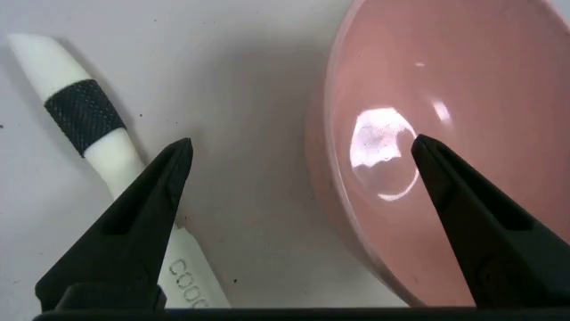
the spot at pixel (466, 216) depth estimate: 9.3 centimetres
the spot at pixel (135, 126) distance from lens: 15.5 centimetres
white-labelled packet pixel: No white-labelled packet in view
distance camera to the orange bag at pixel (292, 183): Orange bag not visible
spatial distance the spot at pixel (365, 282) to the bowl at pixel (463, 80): 13.3 centimetres
